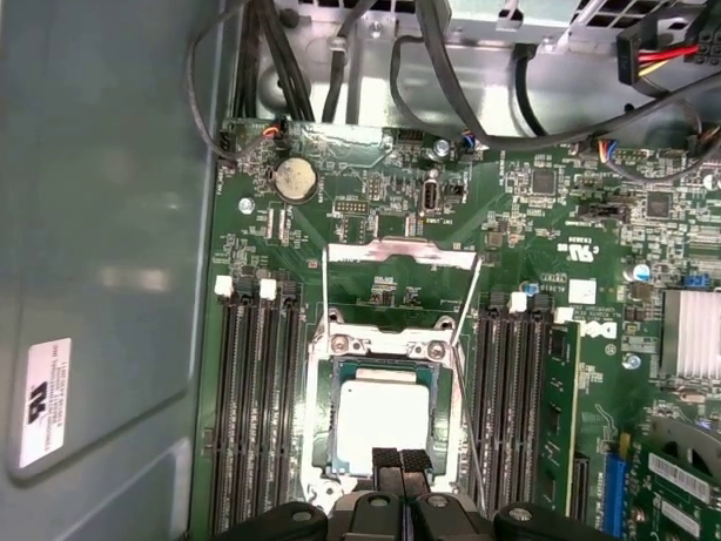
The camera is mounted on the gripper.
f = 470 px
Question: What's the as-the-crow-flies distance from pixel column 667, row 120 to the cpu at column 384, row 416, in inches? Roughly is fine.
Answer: Just about 8 in.

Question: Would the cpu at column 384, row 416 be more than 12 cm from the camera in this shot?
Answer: yes

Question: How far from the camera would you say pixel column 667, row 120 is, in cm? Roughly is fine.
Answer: That's 24 cm.

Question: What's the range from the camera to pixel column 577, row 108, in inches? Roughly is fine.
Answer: The camera is 10 in from pixel column 577, row 108.

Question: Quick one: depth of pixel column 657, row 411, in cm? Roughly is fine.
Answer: Maybe 23 cm.

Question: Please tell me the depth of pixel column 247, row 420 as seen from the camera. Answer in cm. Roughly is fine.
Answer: Looks like 22 cm.

